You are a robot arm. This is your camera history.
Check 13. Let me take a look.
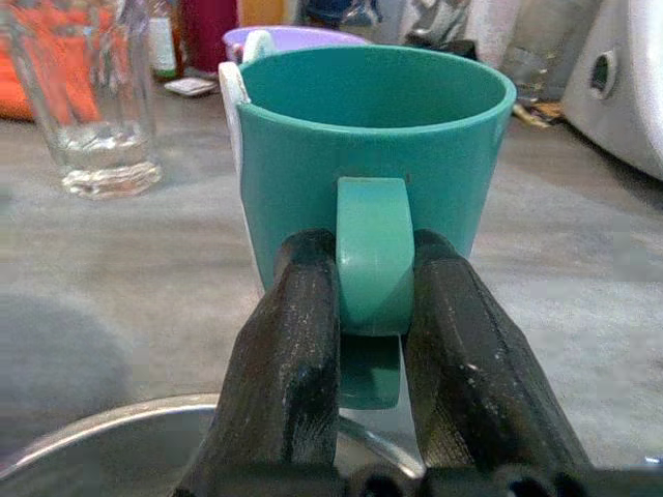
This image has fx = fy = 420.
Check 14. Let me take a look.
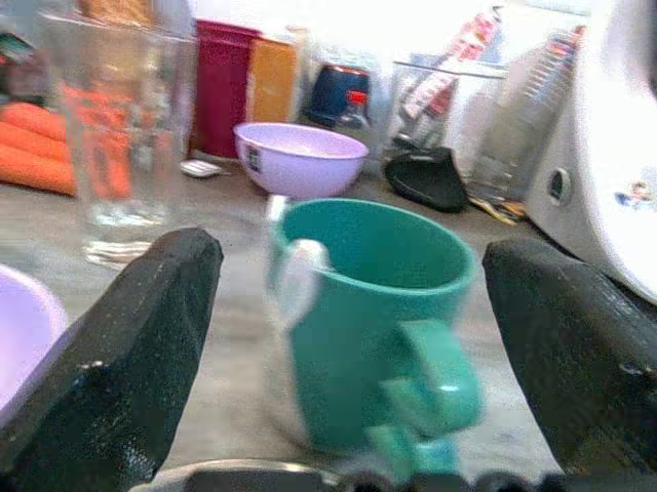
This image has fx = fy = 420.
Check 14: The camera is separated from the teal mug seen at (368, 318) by 13.5 cm.
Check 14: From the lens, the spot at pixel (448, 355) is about 12.3 cm away.
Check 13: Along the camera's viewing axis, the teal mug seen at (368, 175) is 9.6 cm out.
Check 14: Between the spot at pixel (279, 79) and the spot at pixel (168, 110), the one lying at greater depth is the spot at pixel (279, 79).
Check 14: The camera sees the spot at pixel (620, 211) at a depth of 33.0 cm.
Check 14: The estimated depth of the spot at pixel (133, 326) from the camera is 6.2 cm.
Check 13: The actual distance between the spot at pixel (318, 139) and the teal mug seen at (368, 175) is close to 1.4 cm.
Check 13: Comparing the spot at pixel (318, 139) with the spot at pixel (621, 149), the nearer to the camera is the spot at pixel (318, 139).
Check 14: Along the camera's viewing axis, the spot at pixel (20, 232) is 30.6 cm out.
